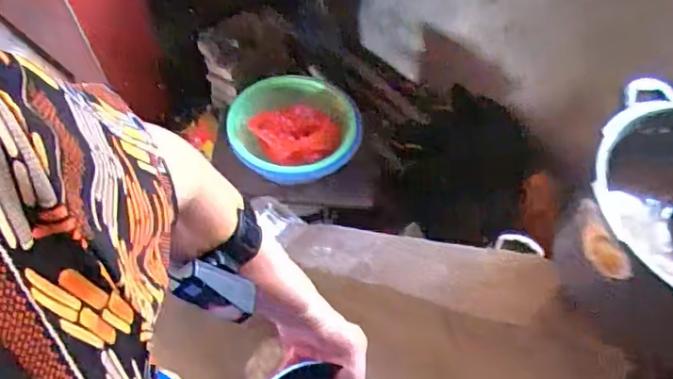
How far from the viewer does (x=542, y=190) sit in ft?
4.732

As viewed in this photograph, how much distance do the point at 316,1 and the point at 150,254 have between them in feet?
5.843

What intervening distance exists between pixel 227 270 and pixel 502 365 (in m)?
0.473

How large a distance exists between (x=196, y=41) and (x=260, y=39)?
291 millimetres

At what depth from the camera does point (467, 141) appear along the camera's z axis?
1.784m

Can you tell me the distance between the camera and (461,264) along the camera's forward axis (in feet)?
2.748

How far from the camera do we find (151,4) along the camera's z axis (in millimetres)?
1636

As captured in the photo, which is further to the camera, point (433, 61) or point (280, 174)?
point (433, 61)

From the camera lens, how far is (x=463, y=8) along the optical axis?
1675mm

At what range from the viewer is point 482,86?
1750 millimetres

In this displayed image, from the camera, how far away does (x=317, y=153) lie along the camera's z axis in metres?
1.320

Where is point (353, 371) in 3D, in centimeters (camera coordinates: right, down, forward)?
(1.8, 18.5, 59.5)

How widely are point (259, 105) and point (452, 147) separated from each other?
0.702 m

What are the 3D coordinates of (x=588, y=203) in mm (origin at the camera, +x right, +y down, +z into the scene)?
(263, 14, 611)

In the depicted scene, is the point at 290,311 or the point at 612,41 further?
the point at 612,41

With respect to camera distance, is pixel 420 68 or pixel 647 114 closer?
pixel 647 114

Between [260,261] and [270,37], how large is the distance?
143.6 cm

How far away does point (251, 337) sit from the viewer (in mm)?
1386

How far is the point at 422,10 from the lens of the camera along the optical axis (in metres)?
1.744

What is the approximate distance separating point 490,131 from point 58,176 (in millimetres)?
1627

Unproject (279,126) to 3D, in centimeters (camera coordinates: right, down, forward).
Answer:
(-13.0, -14.3, 133.9)

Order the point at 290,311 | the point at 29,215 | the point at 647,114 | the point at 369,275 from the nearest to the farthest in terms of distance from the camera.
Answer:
the point at 29,215, the point at 290,311, the point at 647,114, the point at 369,275

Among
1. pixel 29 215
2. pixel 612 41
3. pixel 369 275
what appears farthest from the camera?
pixel 612 41
